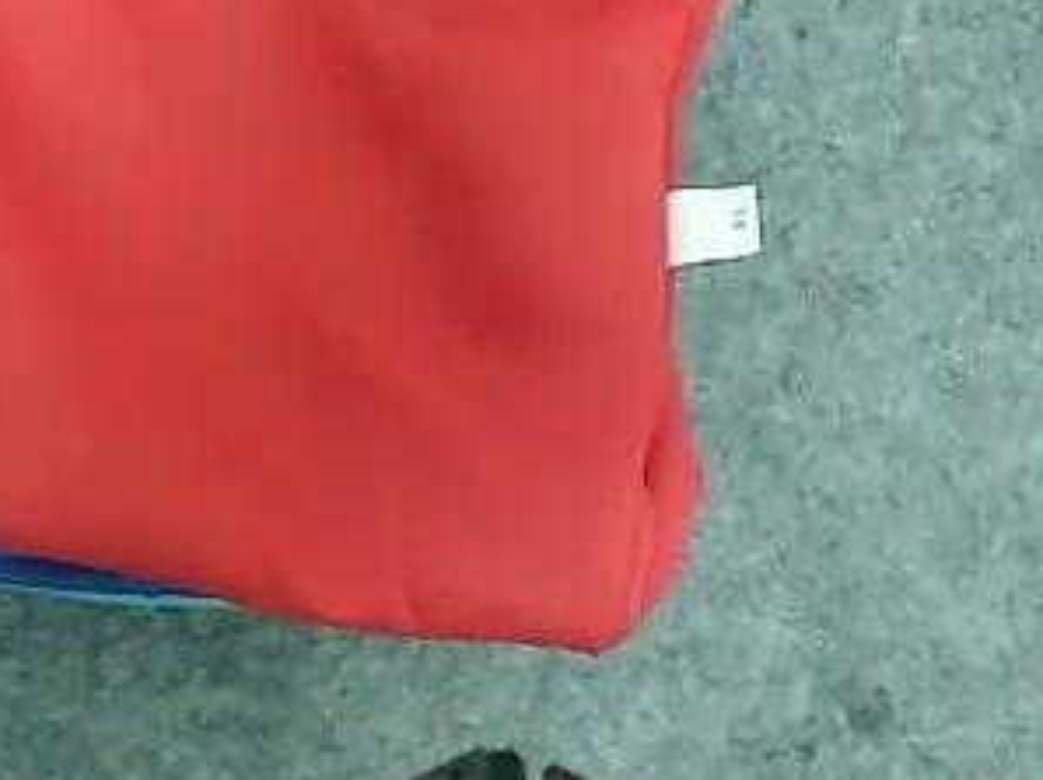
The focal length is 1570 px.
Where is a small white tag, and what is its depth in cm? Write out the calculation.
Location: (715, 232)
Opposite edges: (668, 229), (762, 224)
Size in the image = sqrt((762 - 668)^2 + (229 - 224)^2) = 94 px
Physical size ≈ 1.6 cm
Depth = focal length * physical size / size in the image = 1570 * 1.6 / 94 = 26.7 cm
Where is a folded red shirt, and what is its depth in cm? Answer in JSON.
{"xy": [250, 159], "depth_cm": 25.5}
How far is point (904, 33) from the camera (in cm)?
40.2
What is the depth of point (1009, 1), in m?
0.419
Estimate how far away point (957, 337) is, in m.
0.401
